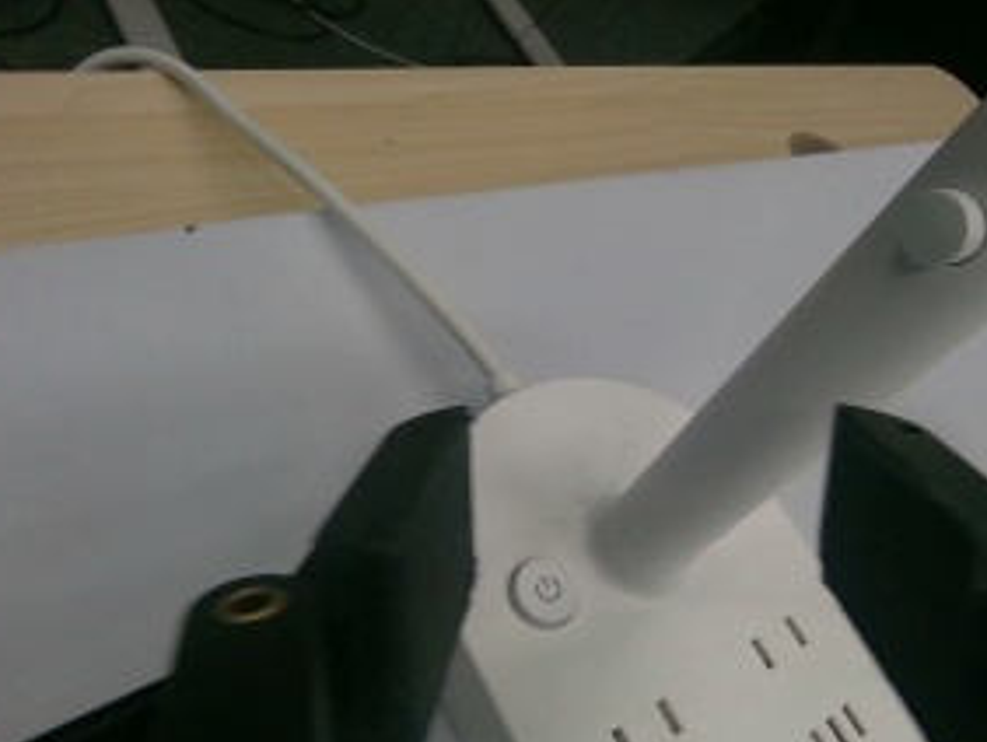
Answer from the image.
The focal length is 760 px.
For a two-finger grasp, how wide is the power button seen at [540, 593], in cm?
1.4 centimeters.
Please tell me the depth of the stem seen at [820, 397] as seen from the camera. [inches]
4.5 inches.
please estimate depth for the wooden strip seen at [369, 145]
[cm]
30.1 centimeters.
